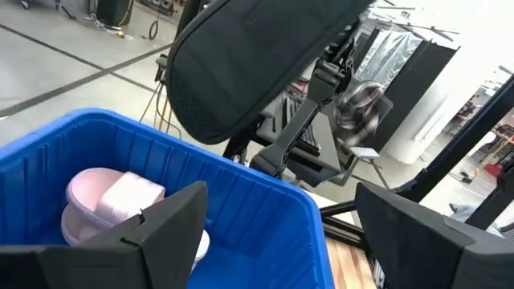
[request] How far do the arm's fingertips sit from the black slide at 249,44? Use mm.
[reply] 147
